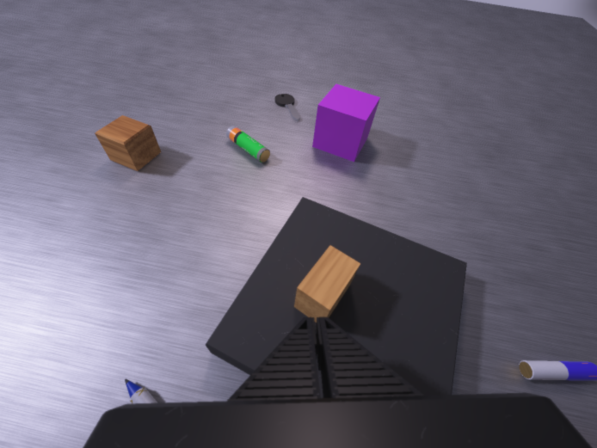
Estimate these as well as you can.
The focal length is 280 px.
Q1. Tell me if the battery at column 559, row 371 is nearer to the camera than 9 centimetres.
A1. no

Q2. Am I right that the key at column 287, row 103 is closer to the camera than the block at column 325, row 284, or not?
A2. no

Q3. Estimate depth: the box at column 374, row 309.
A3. 17.1 centimetres

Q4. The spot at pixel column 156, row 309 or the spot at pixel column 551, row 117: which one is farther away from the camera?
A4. the spot at pixel column 551, row 117

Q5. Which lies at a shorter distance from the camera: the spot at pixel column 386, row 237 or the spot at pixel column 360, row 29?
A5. the spot at pixel column 386, row 237

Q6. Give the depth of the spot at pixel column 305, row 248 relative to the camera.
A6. 19.5 centimetres

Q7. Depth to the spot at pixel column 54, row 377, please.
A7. 15.7 centimetres

